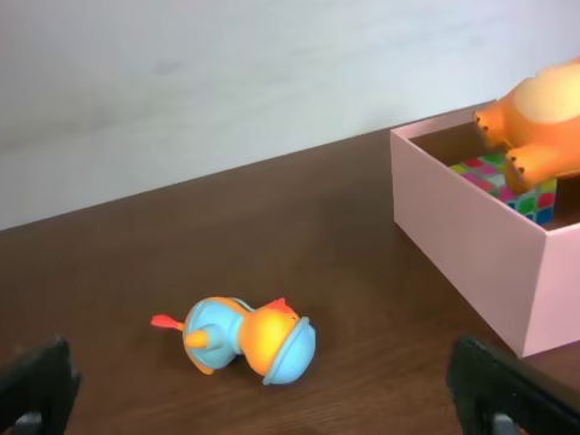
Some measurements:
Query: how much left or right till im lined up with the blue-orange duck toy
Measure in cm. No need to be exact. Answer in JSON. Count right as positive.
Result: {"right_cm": -3}
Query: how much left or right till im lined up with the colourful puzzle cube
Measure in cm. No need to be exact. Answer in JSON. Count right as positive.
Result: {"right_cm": 20}
